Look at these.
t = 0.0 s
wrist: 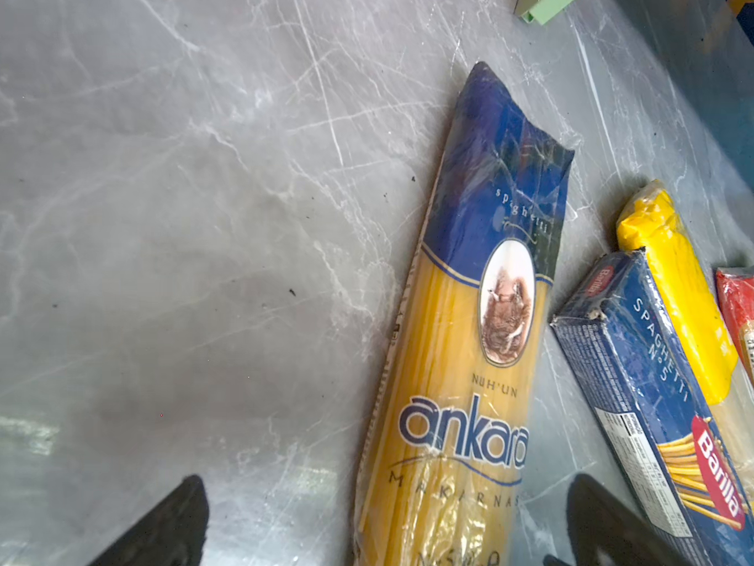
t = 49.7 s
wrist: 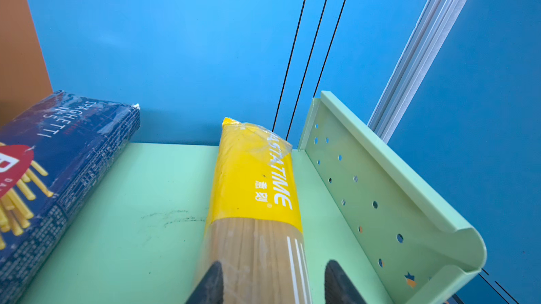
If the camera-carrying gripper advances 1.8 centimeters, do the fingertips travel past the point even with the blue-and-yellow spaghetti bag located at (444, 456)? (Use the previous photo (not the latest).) nope
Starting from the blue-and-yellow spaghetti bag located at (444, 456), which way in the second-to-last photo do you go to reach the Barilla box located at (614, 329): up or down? up
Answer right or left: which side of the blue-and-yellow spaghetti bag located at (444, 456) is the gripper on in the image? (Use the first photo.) left
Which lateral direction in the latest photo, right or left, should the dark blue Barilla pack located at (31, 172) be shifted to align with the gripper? right
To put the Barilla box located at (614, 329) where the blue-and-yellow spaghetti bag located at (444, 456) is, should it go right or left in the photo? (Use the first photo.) left
